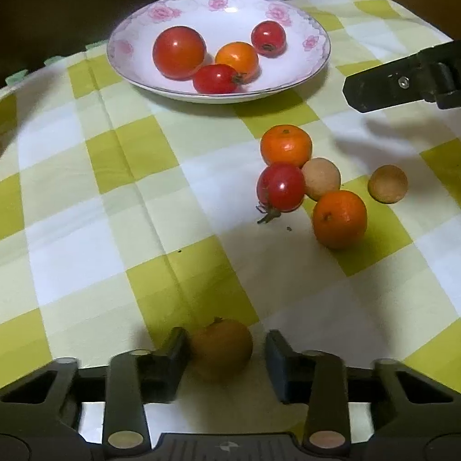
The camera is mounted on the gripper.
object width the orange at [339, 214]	3.1 cm
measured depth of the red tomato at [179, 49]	22.0 cm
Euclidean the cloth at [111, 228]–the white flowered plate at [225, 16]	25.1 cm
